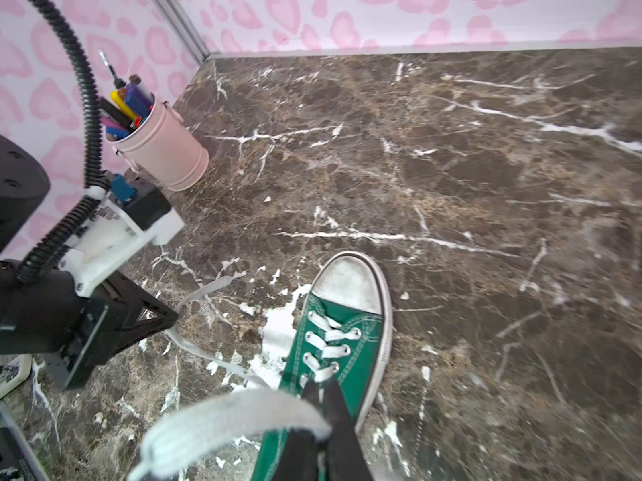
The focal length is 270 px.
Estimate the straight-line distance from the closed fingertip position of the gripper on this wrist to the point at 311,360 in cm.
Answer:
15.7

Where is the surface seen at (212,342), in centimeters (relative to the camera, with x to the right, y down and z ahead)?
(-13.4, 11.8, 33.2)

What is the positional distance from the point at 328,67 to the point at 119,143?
0.35 meters

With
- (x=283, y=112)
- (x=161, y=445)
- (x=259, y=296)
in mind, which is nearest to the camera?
(x=161, y=445)

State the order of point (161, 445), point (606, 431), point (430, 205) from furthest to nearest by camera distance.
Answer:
point (430, 205)
point (606, 431)
point (161, 445)

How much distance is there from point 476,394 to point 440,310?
70 millimetres

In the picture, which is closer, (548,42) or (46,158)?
(548,42)

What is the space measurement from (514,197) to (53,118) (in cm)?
76.1

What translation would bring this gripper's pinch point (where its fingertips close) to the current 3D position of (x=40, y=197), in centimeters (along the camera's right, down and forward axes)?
(-14.8, -7.3, 4.9)

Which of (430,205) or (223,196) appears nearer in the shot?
(430,205)

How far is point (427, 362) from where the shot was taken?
25.0 centimetres

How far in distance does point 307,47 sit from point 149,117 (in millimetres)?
330

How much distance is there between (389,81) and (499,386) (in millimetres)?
393

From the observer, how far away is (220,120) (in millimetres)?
521

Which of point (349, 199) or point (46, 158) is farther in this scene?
point (46, 158)

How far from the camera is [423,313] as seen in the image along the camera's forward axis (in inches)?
10.56

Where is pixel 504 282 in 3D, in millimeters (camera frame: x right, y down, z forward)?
(175, 37, 255)

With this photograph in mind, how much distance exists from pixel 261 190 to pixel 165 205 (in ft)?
0.62

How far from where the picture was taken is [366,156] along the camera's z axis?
370mm

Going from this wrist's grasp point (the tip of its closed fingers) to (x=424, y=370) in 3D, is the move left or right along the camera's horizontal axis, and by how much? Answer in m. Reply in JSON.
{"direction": "right", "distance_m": 0.097}

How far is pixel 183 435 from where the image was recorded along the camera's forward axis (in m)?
0.07

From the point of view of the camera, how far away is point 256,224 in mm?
385

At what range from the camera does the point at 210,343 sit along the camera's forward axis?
1.091ft

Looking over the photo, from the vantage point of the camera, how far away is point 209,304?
14.04 inches

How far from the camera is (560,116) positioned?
30.3 centimetres

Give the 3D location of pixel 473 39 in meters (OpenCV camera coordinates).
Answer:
(0.227, -0.280, 0.402)

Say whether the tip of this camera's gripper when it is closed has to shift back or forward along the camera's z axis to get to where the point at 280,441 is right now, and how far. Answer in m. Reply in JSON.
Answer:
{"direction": "forward", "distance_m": 0.126}
